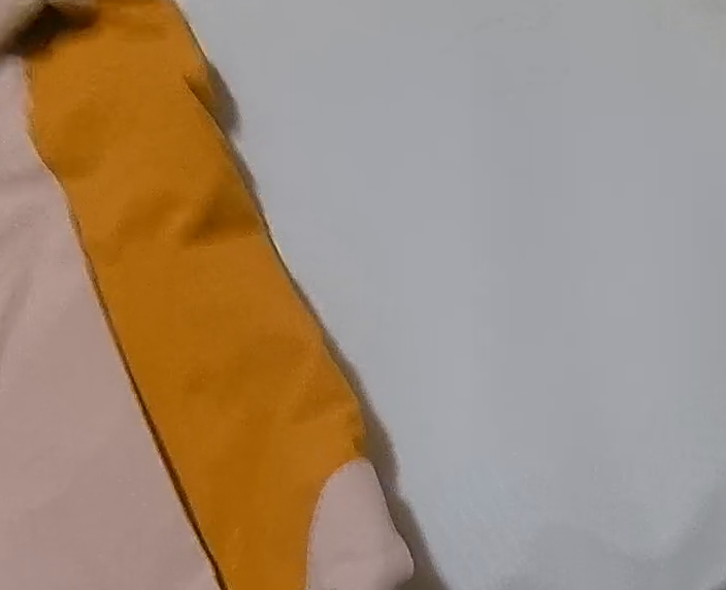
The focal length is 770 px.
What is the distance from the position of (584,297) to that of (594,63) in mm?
127

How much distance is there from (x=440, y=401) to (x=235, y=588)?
7.9 centimetres

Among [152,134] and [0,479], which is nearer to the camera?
[0,479]

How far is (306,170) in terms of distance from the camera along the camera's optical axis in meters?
0.289

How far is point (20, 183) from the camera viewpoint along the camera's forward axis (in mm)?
319

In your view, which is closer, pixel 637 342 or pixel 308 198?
pixel 637 342

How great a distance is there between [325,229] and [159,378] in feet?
0.262

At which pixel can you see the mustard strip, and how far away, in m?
(192, 267), 0.248 m

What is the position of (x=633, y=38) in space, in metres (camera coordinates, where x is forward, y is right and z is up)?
(0.316, 0.118, 0.118)

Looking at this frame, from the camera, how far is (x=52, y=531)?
0.668ft

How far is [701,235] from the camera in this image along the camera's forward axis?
0.243 meters

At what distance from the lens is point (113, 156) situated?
0.294 metres

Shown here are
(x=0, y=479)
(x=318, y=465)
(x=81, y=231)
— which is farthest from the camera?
(x=81, y=231)

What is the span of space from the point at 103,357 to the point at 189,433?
5.3cm

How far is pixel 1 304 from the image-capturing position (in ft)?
0.890

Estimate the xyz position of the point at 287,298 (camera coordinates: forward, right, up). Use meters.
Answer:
(0.235, -0.023, -0.001)

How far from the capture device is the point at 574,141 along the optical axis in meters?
0.278

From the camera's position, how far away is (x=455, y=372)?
224 millimetres
